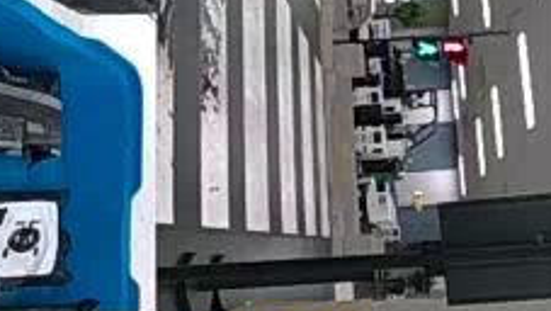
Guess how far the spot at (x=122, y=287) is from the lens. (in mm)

488 mm

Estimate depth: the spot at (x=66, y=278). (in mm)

481 mm

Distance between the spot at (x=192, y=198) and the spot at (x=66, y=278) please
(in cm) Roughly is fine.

225 cm

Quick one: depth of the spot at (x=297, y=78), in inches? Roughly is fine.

209 in

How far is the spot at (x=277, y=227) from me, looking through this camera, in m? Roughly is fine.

4.28 m

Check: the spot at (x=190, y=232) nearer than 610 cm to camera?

Yes

